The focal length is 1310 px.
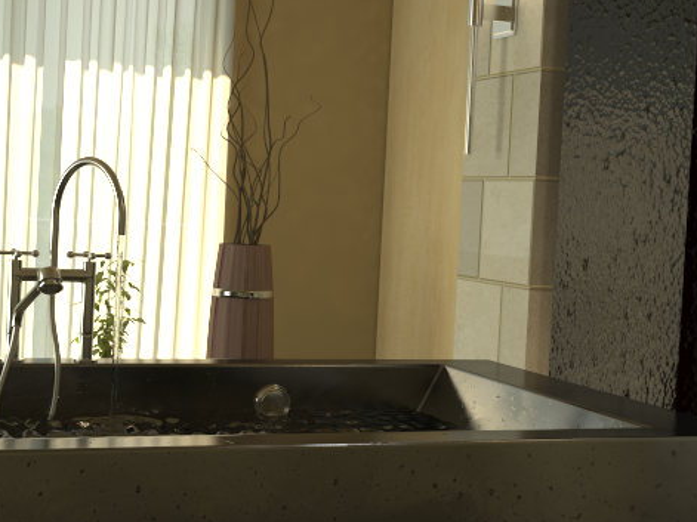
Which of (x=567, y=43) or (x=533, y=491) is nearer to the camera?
(x=533, y=491)

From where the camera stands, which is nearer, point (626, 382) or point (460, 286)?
point (626, 382)

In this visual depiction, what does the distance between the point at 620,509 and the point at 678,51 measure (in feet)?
4.23

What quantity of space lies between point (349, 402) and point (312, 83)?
2507mm

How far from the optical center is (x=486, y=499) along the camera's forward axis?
2198mm

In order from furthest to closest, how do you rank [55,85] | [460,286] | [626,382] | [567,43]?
[55,85], [460,286], [567,43], [626,382]

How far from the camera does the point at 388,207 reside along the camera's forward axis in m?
5.50

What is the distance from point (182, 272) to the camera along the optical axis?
17.1 ft

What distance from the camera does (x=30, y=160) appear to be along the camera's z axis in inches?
196

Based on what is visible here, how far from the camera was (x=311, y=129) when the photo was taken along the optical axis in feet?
17.8

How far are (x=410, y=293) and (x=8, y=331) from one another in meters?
2.59

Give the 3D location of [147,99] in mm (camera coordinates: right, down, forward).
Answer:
(-791, -634, 5139)

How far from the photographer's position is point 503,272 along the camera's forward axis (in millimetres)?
3866

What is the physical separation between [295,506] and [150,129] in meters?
3.28

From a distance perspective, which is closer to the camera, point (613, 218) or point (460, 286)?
point (613, 218)

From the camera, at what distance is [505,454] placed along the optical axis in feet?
7.24

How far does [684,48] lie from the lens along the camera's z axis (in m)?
3.11

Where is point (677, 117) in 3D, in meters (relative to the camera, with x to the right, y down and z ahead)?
(0.78, -0.34, 3.13)

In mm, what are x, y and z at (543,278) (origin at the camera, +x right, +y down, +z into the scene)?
(555, 50, 3740)

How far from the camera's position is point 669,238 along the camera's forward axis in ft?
10.3

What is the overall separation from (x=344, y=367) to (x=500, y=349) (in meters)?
0.86

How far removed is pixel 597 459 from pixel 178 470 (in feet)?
2.43

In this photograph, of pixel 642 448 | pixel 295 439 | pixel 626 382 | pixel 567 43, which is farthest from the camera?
pixel 567 43
